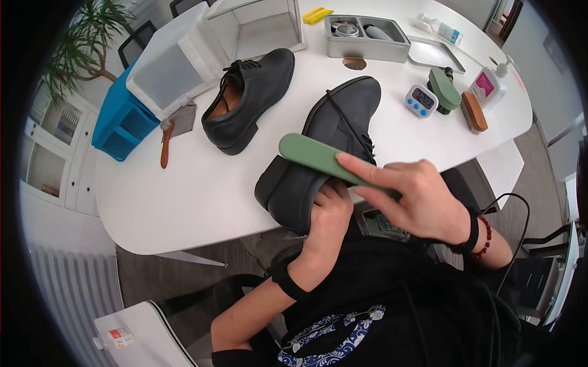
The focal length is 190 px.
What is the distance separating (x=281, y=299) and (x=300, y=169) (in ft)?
0.612

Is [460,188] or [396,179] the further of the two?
[460,188]

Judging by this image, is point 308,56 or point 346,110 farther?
point 308,56

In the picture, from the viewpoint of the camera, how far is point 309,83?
37.9 centimetres

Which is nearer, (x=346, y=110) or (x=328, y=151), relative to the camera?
(x=328, y=151)

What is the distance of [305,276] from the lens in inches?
9.41

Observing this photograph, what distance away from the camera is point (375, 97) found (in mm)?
290

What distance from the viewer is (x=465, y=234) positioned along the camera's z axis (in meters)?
0.157

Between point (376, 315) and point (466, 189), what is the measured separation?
0.993ft

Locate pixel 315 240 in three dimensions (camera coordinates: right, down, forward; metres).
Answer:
(0.012, 0.073, 0.235)

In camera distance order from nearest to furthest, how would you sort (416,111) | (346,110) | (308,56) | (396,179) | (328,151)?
(396,179)
(328,151)
(346,110)
(416,111)
(308,56)

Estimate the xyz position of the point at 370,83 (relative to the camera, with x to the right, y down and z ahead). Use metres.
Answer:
(0.113, -0.175, 0.280)

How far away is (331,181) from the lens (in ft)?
0.962

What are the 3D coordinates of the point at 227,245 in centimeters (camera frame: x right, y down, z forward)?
(-46.1, 36.4, 100.0)

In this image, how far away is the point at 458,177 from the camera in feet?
0.971

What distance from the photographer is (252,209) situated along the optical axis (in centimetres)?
32.1

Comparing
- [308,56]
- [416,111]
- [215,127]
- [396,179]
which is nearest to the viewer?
[396,179]

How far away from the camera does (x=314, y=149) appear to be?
0.217 meters

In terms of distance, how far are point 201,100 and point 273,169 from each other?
359 mm

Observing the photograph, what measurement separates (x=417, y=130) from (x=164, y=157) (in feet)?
1.949

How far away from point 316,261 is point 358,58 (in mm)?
477

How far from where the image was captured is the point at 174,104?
0.392 metres

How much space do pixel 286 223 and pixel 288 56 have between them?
14.87 inches
